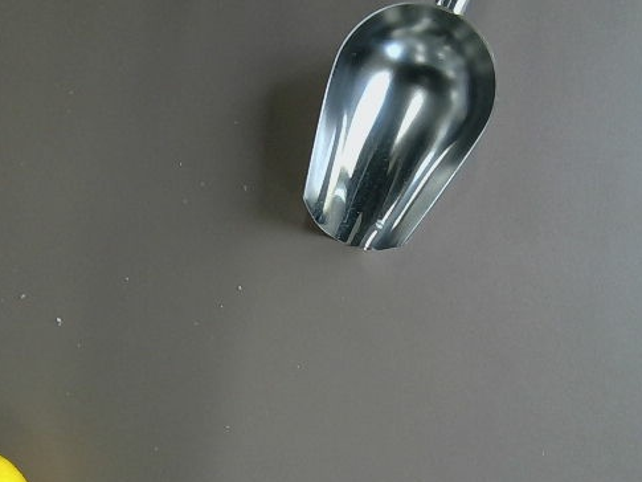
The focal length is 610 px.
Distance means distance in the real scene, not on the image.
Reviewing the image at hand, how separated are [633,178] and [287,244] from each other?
228 mm

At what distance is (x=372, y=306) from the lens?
38.7 cm

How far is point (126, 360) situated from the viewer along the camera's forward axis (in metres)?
0.387

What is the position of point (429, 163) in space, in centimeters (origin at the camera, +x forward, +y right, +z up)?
(36.7, 6.5, 4.7)

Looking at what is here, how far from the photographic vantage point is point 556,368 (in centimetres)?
38.2

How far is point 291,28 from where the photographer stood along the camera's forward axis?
1.307 feet

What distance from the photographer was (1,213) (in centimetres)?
39.5

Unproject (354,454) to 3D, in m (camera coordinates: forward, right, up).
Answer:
(0.381, 0.021, -0.134)

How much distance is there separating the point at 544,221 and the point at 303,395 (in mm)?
190

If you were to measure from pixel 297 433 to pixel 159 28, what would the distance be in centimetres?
27.2

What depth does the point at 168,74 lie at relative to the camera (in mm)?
398

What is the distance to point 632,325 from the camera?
0.383m

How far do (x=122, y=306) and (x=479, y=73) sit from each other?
26.0 centimetres

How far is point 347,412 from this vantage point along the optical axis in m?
0.383

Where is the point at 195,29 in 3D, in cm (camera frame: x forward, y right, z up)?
(39.9, -8.0, 13.5)

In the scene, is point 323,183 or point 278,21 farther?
point 278,21

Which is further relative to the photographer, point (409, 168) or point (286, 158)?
point (286, 158)

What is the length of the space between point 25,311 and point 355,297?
0.206 m

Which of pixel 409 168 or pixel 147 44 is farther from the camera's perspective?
pixel 147 44

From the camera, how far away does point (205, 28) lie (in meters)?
0.399

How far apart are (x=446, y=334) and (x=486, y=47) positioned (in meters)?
0.175
